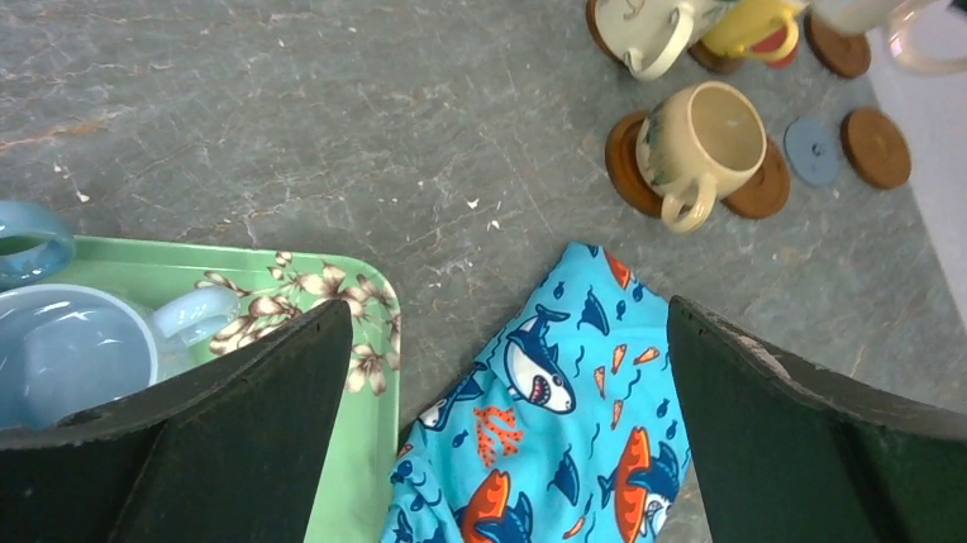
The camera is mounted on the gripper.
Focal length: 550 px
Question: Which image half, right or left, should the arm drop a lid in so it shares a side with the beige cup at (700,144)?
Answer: right

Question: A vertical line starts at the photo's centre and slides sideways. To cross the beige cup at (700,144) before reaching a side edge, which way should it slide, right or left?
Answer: right

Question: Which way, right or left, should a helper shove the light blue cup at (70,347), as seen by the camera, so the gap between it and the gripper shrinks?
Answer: right

